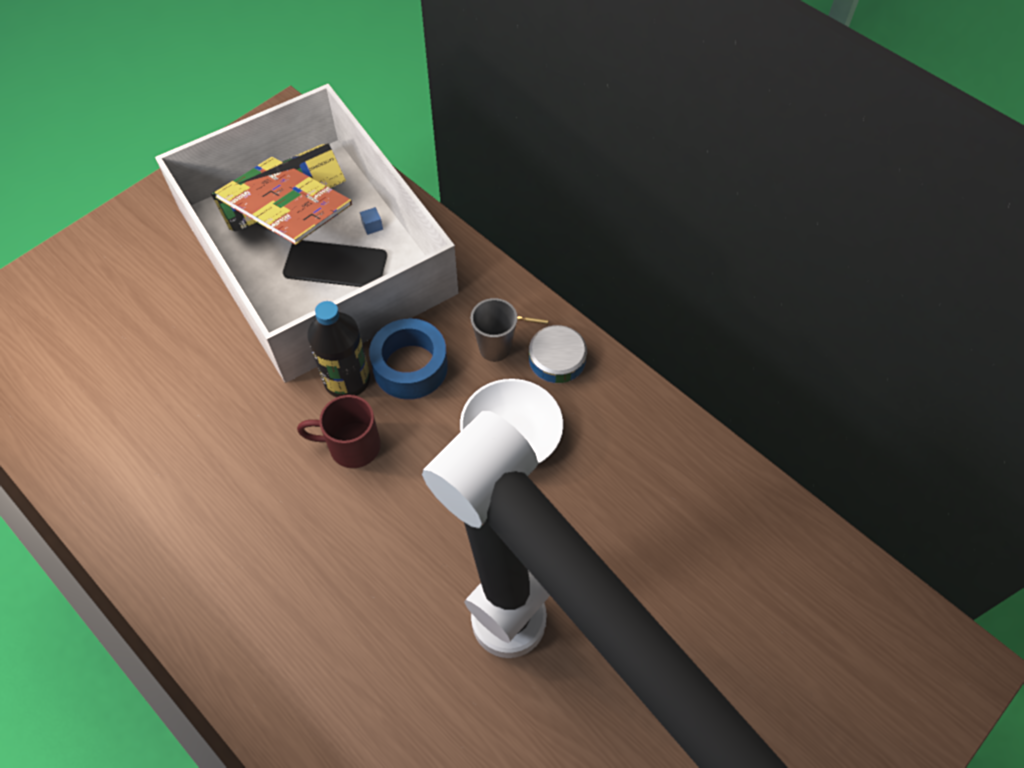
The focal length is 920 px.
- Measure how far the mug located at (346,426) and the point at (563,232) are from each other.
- 84 centimetres
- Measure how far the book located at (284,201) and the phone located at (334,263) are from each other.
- 12 centimetres
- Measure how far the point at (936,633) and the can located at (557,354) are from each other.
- 62 centimetres
